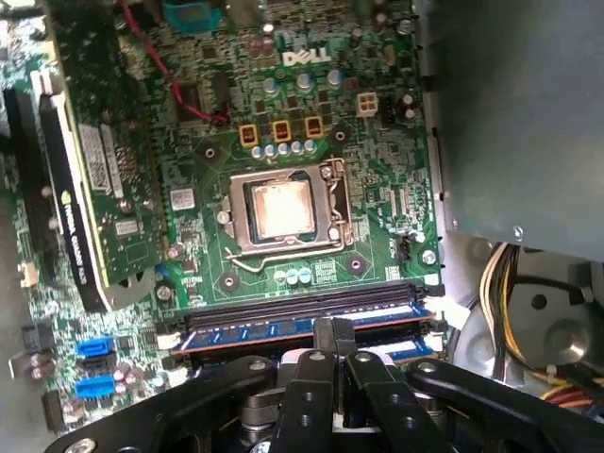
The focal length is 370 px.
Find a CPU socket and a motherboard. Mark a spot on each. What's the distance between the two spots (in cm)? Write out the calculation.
CPU socket: pixel (288, 211), depth ~ 21.2 cm
Motherboard: pixel (233, 148), depth ~ 21.3 cm
Offset across the image ~ 4.8 cm
Depth offset = 21.3 - 21.2 = 0.1 cm
Straight-line distance = sqrt(offset across the image**2 + depth offset**2) = sqrt(4.8**2 + 0.1**2) = 4.8 cm
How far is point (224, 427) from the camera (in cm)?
10.0
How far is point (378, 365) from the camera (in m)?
0.114
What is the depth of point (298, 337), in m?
0.197
